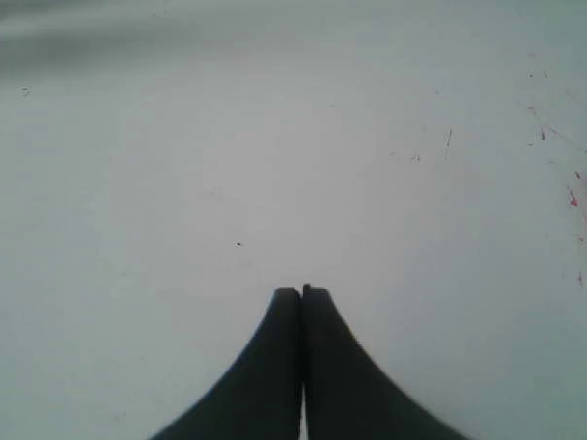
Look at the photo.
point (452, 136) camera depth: 35 cm
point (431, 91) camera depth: 39 cm
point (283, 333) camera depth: 9 cm
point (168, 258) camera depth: 29 cm
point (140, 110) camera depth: 40 cm
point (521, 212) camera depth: 29 cm
